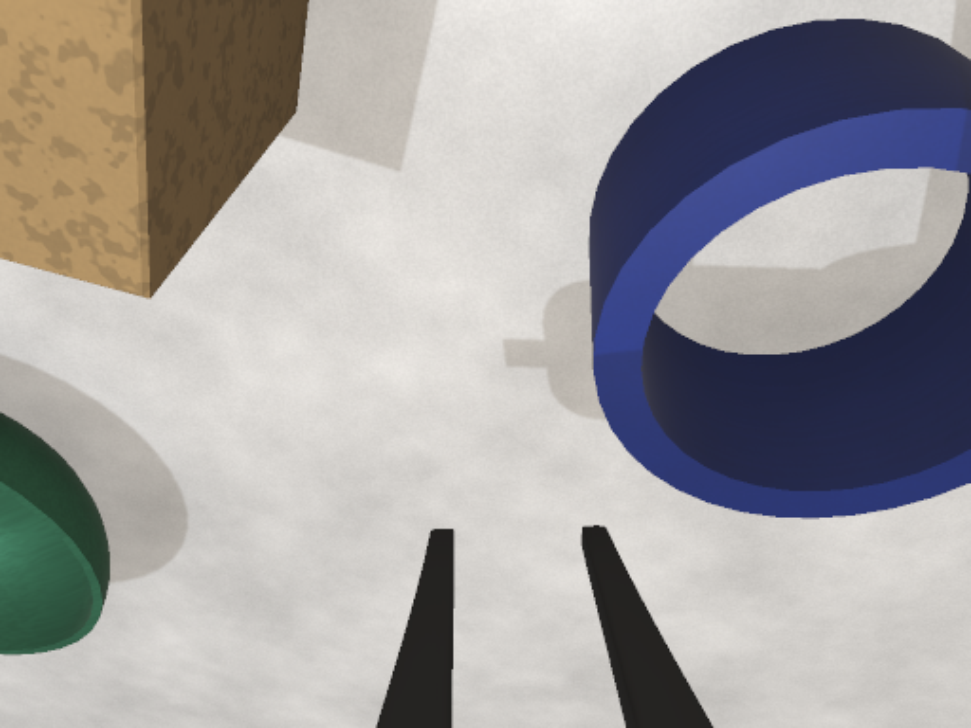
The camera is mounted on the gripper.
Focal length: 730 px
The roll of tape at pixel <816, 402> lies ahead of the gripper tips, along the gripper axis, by 1.6 inches.
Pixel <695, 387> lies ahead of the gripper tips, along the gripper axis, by 1.7 inches.
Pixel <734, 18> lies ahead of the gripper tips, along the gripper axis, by 1.5 inches.
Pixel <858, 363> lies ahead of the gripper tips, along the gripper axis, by 1.9 inches.
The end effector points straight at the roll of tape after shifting 3.0 inches to the right and 0.3 inches up.
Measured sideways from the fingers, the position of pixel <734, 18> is 1.8 inches to the right.
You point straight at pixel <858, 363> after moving 3.5 inches to the right and 0.7 inches up.
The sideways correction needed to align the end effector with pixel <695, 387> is 1.8 inches to the right.
